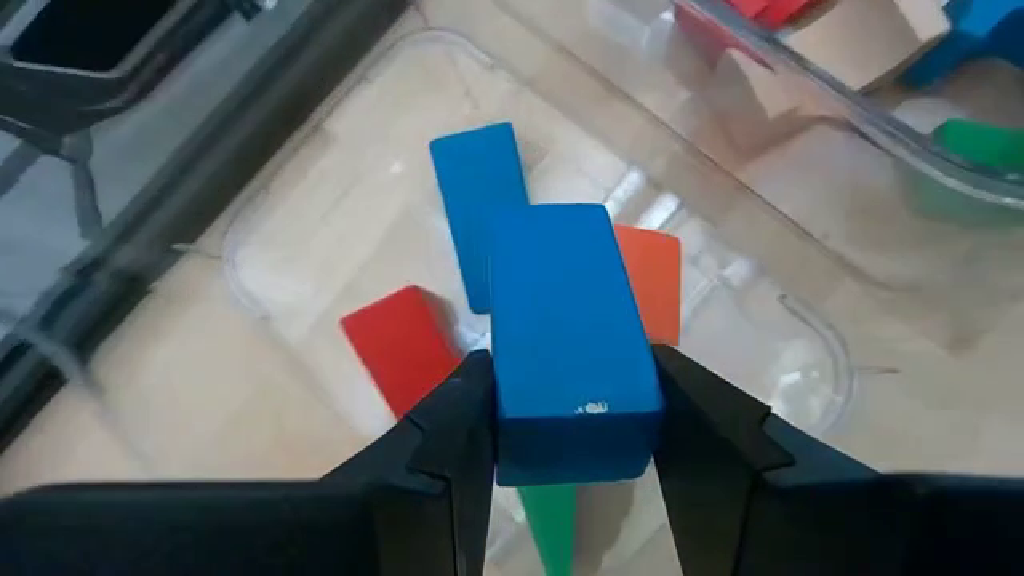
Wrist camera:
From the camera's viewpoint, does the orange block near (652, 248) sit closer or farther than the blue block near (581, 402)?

Farther

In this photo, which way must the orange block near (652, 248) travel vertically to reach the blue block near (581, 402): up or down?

Down

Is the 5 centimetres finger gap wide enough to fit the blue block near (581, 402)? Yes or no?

Yes

